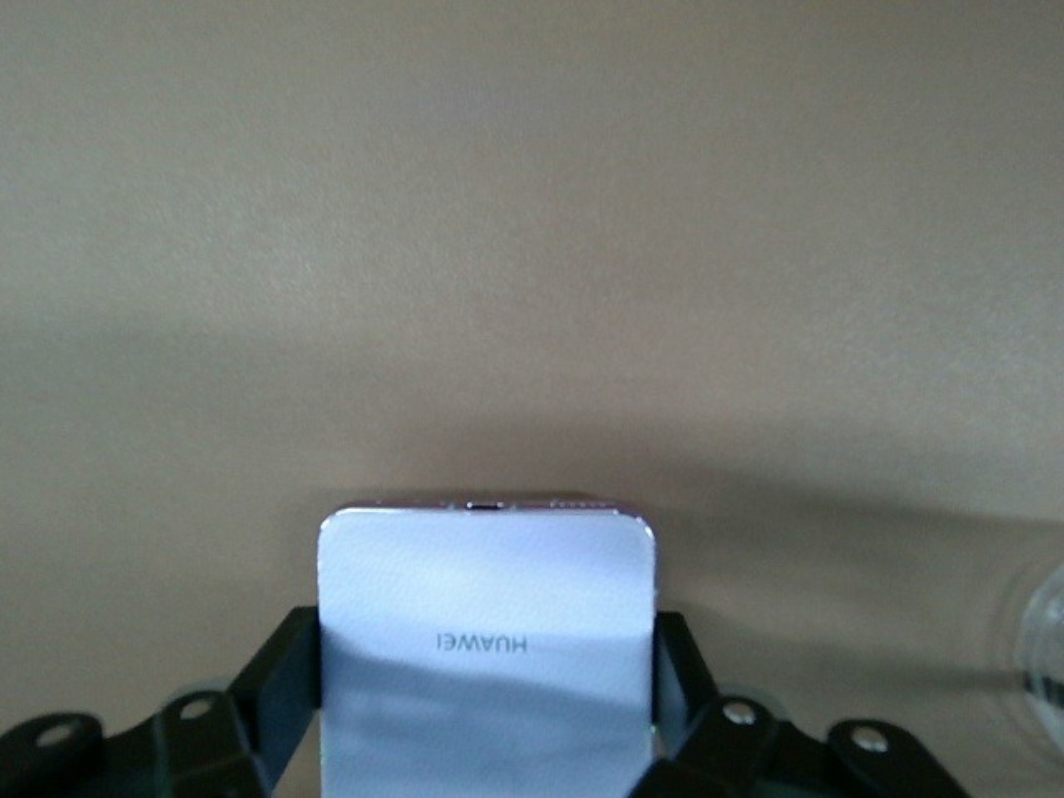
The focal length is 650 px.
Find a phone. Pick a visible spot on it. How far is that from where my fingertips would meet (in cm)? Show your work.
Where the fingertips would meet: pixel (493, 635), depth ≈ 16.4 cm
Phone: pixel (489, 624), depth ≈ 13.7 cm
Ahead = object depth − fingertip depth = 13.7 − 16.4 = -2.7 cm
Right of the fingertips ≈ 0.1 cm
Down from the fingertips ≈ -1.2 cm
Distance = √(ahead² + right² + down²) = √((-2.7)² + 0.1² + (-1.2)²) = 3.0 cm
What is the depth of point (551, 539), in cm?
13.7
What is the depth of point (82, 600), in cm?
16.6
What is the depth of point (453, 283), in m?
0.158
